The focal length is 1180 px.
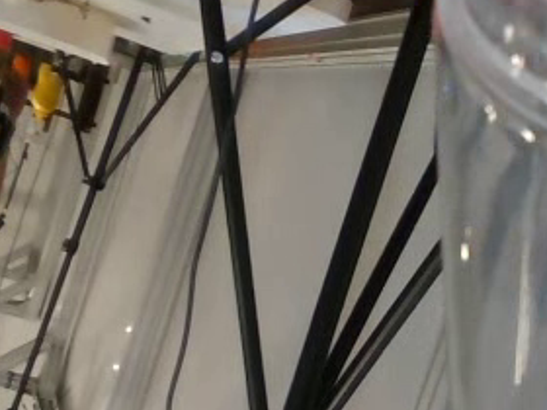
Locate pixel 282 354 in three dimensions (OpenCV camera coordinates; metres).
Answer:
(0.014, 0.266, 2.104)

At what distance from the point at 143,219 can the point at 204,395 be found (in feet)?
3.768

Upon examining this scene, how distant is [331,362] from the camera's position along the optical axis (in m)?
0.954

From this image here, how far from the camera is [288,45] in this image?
2315 millimetres

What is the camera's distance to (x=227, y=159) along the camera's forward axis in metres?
0.952

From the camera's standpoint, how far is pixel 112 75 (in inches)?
152.64

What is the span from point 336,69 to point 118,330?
5.891 feet

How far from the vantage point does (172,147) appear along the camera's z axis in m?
3.512

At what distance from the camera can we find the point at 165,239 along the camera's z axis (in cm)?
338.1

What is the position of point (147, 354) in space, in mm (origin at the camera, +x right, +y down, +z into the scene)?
(-348, 417, 3327)

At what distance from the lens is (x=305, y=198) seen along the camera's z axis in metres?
2.190

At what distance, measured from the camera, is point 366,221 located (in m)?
0.945

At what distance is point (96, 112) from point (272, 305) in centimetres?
201.2

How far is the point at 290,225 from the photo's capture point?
2243mm

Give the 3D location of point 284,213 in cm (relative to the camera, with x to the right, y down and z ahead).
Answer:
(2.0, 1.7, 228.7)
